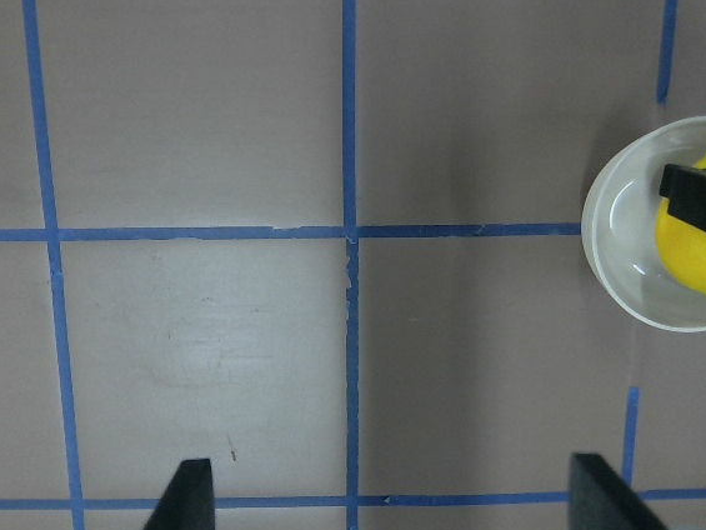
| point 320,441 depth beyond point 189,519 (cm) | 37.8 |
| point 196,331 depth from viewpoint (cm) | 48.1 |
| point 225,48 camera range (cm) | 43.9 |
